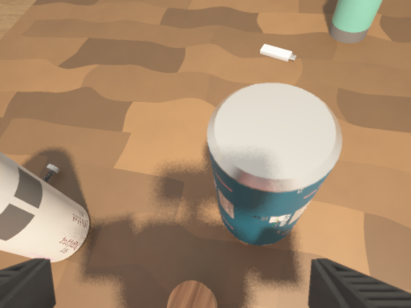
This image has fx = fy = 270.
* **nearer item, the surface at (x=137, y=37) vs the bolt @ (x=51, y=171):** the bolt @ (x=51, y=171)
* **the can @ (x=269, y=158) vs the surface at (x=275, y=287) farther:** the surface at (x=275, y=287)
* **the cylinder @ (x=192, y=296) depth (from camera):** 18.3 cm
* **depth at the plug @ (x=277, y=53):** 32.4 cm
